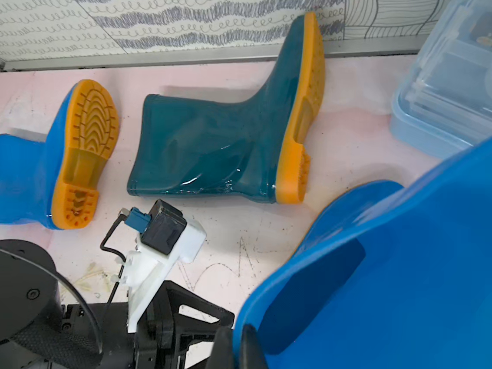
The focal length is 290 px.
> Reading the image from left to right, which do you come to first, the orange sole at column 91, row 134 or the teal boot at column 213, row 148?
The orange sole.
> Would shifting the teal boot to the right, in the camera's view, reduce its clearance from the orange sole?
No.
